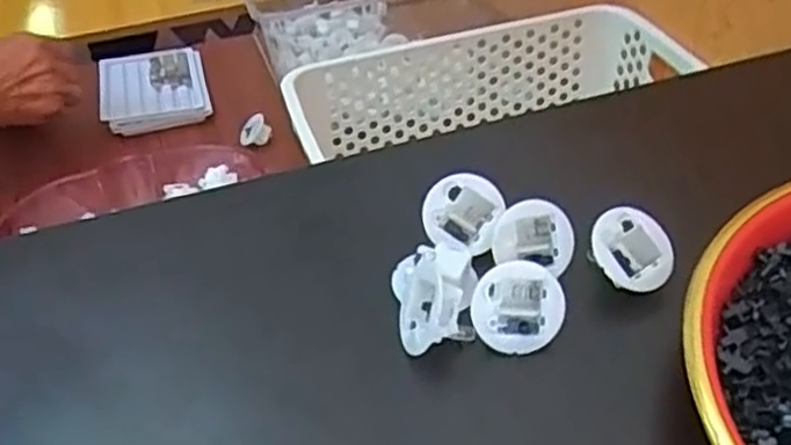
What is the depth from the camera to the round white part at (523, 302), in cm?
28.7
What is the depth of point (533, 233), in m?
0.31
